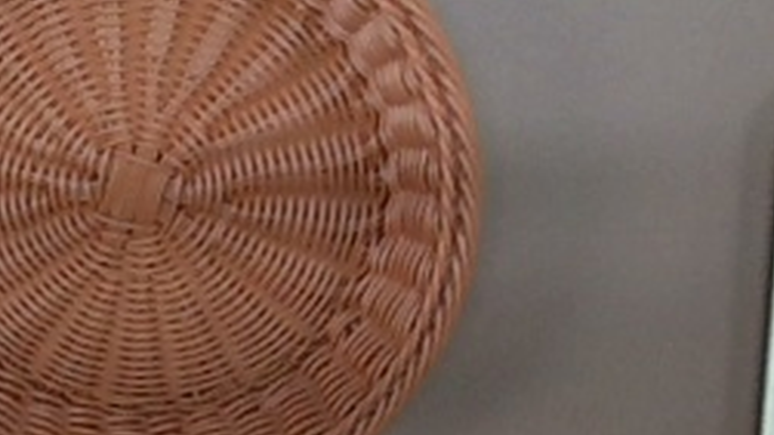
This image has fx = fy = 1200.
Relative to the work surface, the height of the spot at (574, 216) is zero centimetres.
